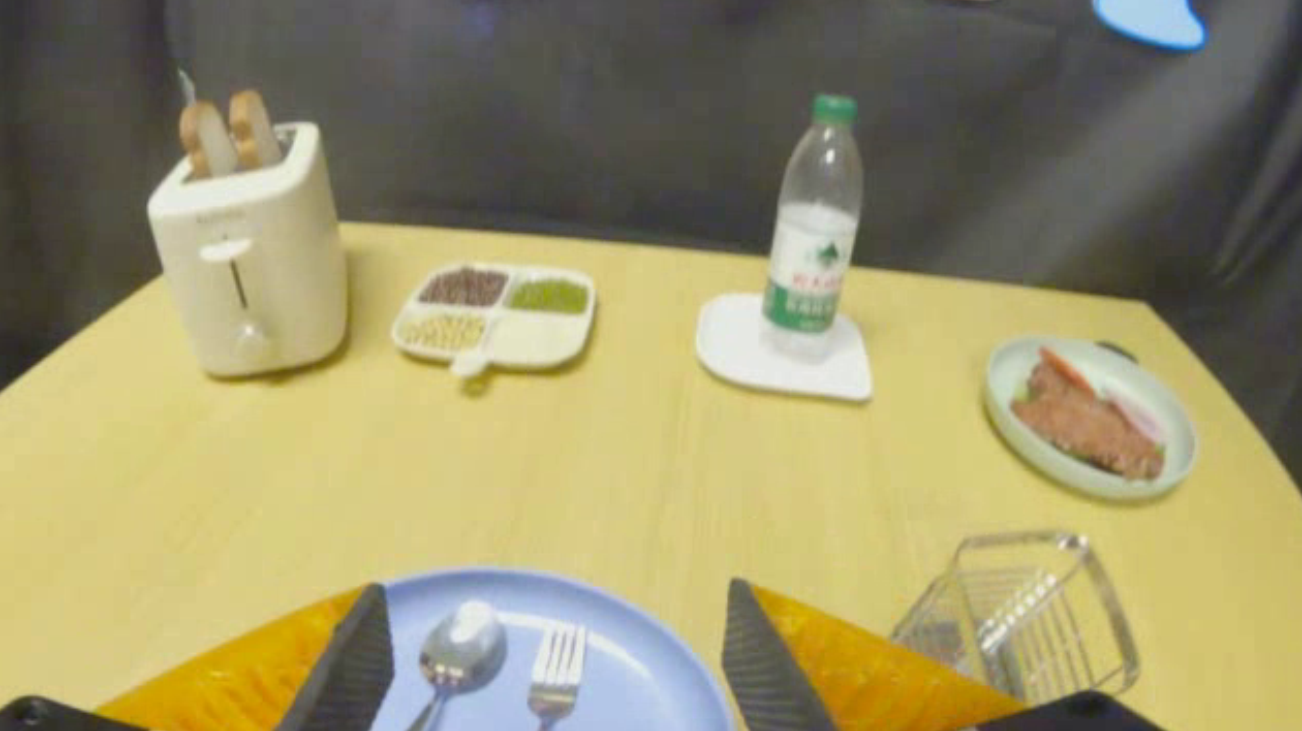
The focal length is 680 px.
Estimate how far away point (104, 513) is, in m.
0.362
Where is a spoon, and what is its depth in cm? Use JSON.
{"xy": [463, 649], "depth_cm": 29.4}
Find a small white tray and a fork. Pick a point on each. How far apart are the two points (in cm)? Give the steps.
Small white tray: at (536, 339), depth ≈ 52.8 cm
Fork: at (565, 643), depth ≈ 30.3 cm
Difference in the image plane ≈ 17.2 cm
Depth difference = 52.8 − 30.3 = 22.5 cm
Distance = √(difference in the image plane² + depth difference²) = √(17.2² + 22.5²) = 28.3 cm
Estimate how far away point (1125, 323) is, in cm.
56.5
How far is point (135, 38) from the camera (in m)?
0.685
